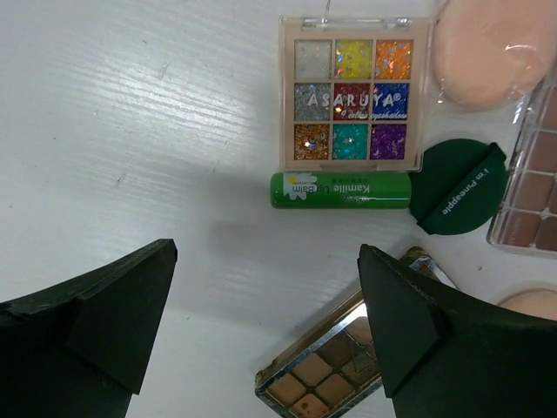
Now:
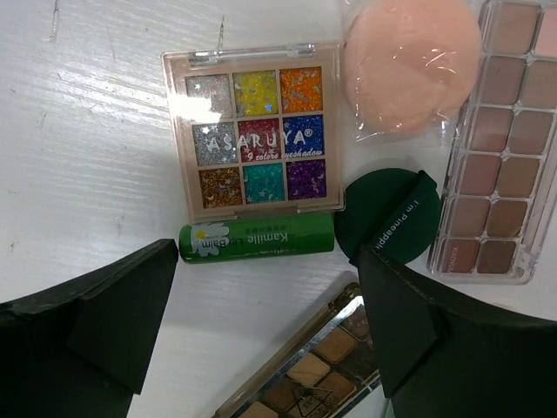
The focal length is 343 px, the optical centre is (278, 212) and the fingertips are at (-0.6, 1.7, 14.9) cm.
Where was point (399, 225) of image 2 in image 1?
[468, 191]
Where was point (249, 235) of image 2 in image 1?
[335, 185]
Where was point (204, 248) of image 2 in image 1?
[294, 192]
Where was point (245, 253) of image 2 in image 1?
[329, 201]
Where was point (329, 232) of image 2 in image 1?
[406, 189]
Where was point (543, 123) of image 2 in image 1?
out of view
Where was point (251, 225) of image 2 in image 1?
[337, 177]
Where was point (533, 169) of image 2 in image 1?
out of view
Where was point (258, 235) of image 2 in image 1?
[343, 185]
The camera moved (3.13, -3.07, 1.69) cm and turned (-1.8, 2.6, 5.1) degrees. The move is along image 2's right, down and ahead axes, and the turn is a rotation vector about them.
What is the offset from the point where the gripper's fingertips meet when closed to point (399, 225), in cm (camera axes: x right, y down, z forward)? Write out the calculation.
In image 1: (468, 191)
Lens distortion: small
With the camera's turn undone = (468, 191) rotated by (1.8, -2.6, -5.1) degrees = (446, 165)
Disparity in y = 165 - 225 = -60 px
Pixels from centre = 165 - 212 = -47 px
Depth = (focal length * move down - pixels from centre * move ahead) / disparity = (343 * (-3.07) - (-47) * 1.69) / (-60) = (-1053.01 - (-79.43)) / (-60) = -973.58 / (-60) = 16.2 cm
Right of the camera = (x - centre x) * depth / focal length = (399 - 278) * 16.2 / 343 = 5.7 cm
Down from the camera = (y - centre y) * depth / focal length = (225 - 212) * 16.2 / 343 = 0.6 cm
Offset = (right, down, depth) - fingertips = (5.7, 0.6, 16.2) - (-0.6, 1.7, 14.9) = (6.3, -1.1, 1.3) cm
Between the fingers? no
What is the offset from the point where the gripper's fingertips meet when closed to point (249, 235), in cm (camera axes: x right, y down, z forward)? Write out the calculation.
In image 1: (335, 185)
Lens distortion: small
With the camera's turn undone = (335, 185) rotated by (1.8, -2.6, -5.1) degrees = (316, 170)
Disparity in x = 316 - 249 = 67 px
Pixels from centre = 316 - 278 = 38 px
Depth = (focal length * move right - pixels from centre * move ahead) / disparity = (343 * 3.13 - 38 * 1.69) / 67 = (1073.59 - 64.22) / 67 = 1009.37 / 67 = 15.1 cm
Right of the camera = (x - centre x) * depth / focal length = (249 - 278) * 15.1 / 343 = -1.3 cm
Down from the camera = (y - centre y) * depth / focal length = (235 - 212) * 15.1 / 343 = 1.0 cm
Offset = (right, down, depth) - fingertips = (-1.3, 1.0, 15.1) - (-0.6, 1.7, 14.9) = (-0.7, -0.7, 0.2) cm
Between the fingers? maybe
